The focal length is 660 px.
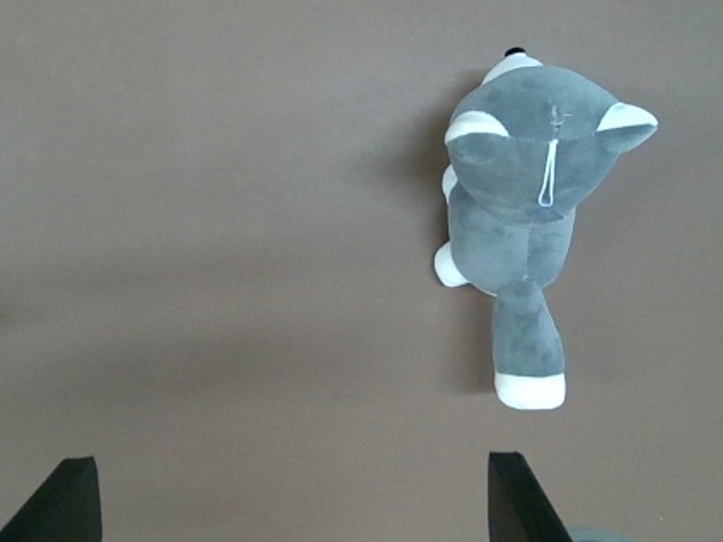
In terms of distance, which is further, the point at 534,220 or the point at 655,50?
the point at 655,50

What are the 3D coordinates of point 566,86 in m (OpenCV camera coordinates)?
(0.136, -0.123, 0.433)

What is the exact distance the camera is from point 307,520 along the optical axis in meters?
0.631

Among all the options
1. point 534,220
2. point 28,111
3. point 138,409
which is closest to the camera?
point 534,220

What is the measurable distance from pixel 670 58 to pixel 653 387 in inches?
11.82

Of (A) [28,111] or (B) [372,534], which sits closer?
(A) [28,111]

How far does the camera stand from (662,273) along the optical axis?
2.006ft

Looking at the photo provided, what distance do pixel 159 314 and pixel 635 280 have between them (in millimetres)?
433

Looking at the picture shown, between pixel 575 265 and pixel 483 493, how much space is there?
0.754 ft

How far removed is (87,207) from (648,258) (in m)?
0.508

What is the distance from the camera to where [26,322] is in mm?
588

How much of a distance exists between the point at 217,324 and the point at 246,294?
0.127 ft

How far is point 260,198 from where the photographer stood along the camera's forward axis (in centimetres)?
58.2

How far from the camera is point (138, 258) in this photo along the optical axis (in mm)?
585

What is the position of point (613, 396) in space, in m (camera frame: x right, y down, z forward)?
(0.233, 0.115, 0.627)

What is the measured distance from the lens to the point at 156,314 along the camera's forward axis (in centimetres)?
59.3

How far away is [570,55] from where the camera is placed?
57.7 cm

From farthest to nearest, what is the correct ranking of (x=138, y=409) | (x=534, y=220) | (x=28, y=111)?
(x=138, y=409) > (x=28, y=111) > (x=534, y=220)

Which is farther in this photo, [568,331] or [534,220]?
[568,331]

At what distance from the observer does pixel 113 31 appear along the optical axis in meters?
0.553

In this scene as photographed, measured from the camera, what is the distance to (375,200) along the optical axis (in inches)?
23.14

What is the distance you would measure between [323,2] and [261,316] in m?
0.283

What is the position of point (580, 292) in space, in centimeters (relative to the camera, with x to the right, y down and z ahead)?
(19.9, 1.9, 61.0)
